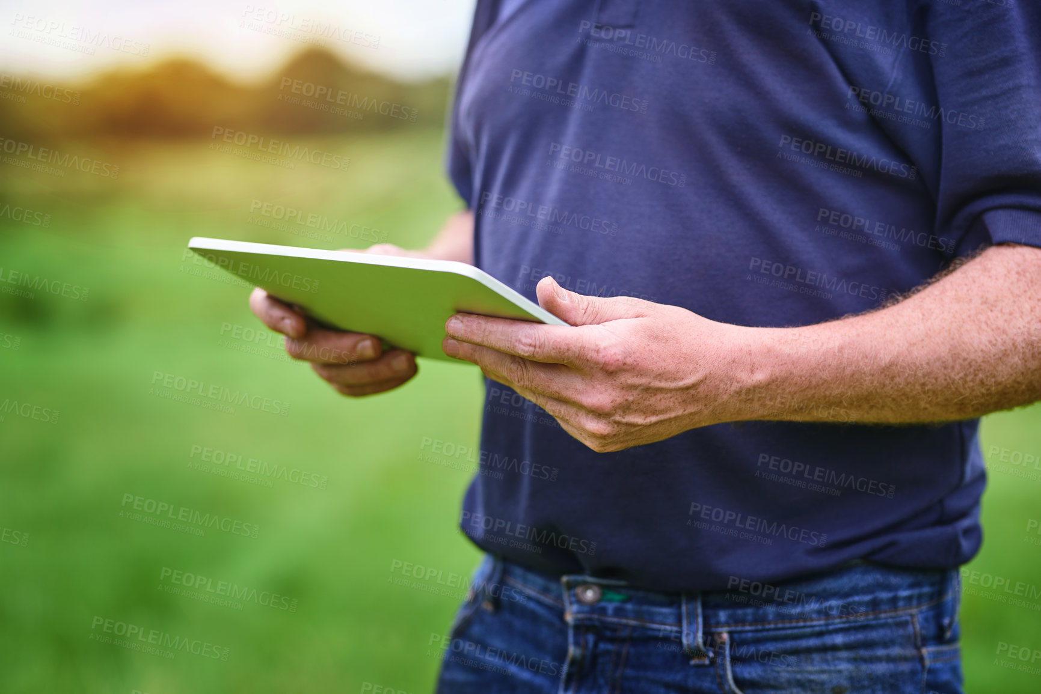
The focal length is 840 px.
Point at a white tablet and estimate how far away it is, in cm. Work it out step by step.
Position in the image: (373, 289)
Opposite edges: (189, 246), (566, 324)
Apparent size = √((566 − 189)² + (324 − 246)²) = 385 px
Real size ≈ 22.3 cm
Distance = focal length × real size / apparent size = 840 × 22.3 / 385 = 48.7 cm
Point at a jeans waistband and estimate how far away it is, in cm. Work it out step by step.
Position in the image: (729, 604)
Opposite edges: (479, 588), (958, 588)
Apparent size = 958 − 479 = 479 px
Real size ≈ 31.7 cm
Distance = focal length × real size / apparent size = 840 × 31.7 / 479 = 55.6 cm
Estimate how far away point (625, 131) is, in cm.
57.9
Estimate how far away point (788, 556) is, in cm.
54.3
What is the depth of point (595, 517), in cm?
57.5
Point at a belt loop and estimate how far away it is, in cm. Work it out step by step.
Position in the image: (693, 630)
Opposite edges: (690, 595), (697, 664)
Apparent size = √((697 − 690)² + (664 − 595)²) = 69 px
Real size ≈ 4.6 cm
Distance = focal length × real size / apparent size = 840 × 4.6 / 69 = 56.0 cm
